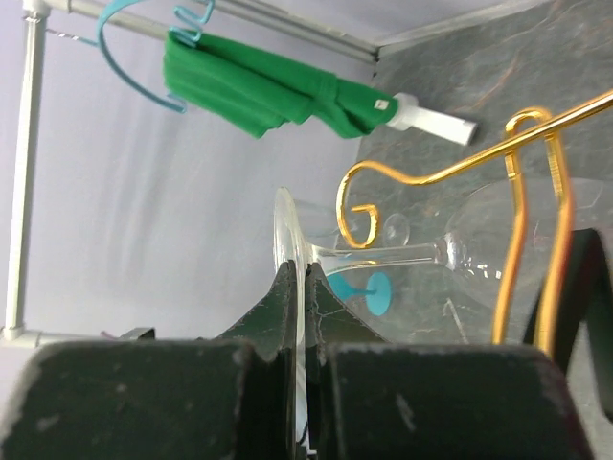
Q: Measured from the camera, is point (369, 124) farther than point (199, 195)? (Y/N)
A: N
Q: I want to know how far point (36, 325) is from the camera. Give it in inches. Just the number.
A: 27.9
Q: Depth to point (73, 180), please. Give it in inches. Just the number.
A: 26.5
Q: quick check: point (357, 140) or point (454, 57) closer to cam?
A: point (454, 57)
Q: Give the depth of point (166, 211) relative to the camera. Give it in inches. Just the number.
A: 29.4
